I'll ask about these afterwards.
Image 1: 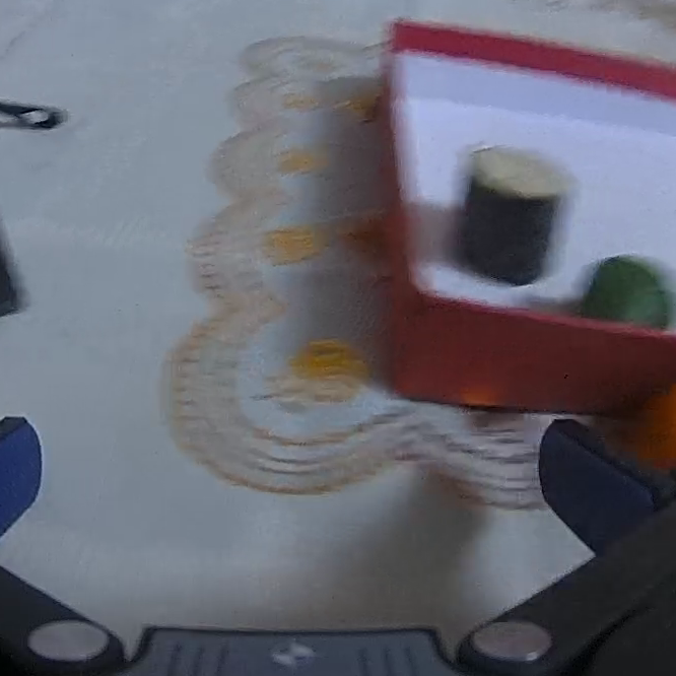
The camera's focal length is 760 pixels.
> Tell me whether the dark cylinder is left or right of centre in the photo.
right
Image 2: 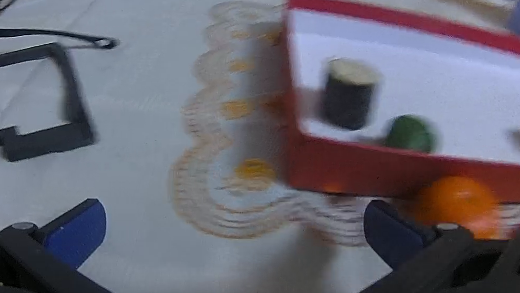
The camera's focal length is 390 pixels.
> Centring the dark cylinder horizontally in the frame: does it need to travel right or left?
left
